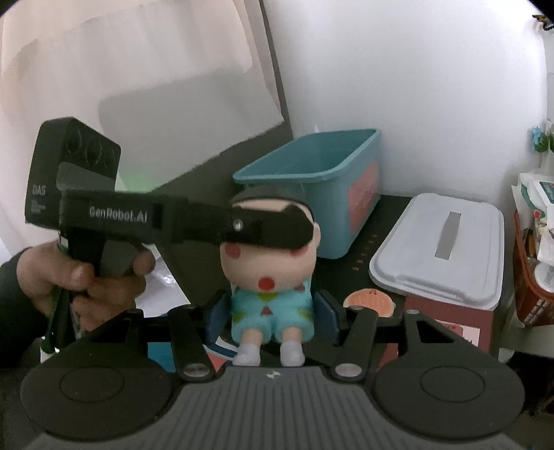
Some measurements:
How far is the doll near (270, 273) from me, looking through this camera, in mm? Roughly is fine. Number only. 125
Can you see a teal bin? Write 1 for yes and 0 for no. 1
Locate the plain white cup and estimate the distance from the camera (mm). plain white cup not visible
